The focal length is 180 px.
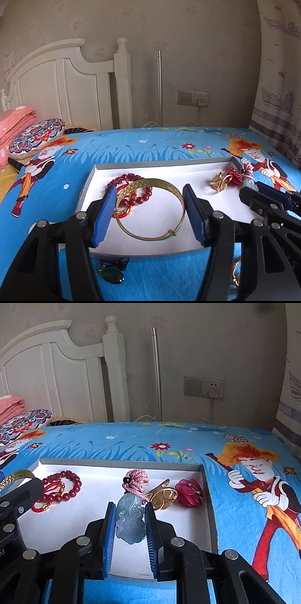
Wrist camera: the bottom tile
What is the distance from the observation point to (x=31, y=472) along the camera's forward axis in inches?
5.68

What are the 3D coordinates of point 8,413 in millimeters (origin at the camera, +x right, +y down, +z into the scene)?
(-949, -296, 890)

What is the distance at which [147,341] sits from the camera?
67.1cm

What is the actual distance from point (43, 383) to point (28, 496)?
108.0 cm

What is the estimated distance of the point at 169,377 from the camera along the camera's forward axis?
0.730m

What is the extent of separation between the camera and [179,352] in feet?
2.168

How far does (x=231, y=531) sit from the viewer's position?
0.611 feet

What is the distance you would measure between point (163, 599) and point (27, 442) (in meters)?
0.502

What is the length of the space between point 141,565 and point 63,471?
0.208 meters

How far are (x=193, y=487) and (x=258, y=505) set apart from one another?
11.1 centimetres

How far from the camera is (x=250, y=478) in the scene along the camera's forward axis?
0.270 m

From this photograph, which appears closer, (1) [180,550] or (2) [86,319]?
(1) [180,550]

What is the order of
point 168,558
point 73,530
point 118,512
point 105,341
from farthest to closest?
point 105,341 → point 73,530 → point 118,512 → point 168,558

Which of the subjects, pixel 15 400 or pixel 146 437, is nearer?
pixel 146 437

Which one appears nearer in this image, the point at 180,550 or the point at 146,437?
the point at 180,550

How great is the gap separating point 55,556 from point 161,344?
805mm

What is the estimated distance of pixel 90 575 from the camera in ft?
0.182

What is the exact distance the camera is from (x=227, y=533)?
185 millimetres

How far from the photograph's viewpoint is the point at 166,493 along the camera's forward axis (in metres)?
0.223

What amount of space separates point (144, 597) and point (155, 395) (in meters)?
0.780

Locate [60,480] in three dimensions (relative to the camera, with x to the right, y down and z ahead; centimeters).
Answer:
(-14.7, 4.4, 25.9)

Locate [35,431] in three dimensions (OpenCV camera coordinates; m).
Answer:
(-0.374, -0.080, 0.488)

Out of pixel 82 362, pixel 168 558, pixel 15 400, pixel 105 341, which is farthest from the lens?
pixel 15 400
